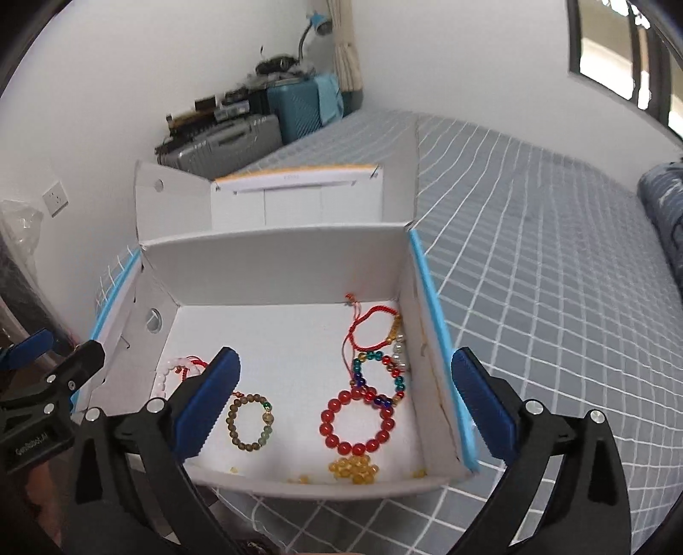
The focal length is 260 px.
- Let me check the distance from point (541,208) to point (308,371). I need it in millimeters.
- 690 mm
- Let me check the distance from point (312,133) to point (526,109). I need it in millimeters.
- 914 mm
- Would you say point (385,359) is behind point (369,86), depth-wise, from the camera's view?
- no
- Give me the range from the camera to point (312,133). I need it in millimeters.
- 937 mm
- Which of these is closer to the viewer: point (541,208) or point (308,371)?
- point (308,371)
